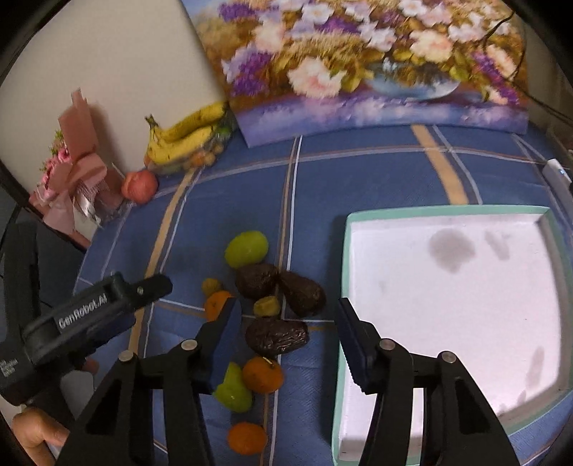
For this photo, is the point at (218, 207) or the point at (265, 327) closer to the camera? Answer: the point at (265, 327)
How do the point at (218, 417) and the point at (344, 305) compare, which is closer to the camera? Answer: the point at (344, 305)
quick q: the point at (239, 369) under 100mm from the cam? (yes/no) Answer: no
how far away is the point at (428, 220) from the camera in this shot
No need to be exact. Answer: around 191mm
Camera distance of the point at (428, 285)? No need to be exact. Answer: around 173mm
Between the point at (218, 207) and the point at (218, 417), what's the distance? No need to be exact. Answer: around 281mm
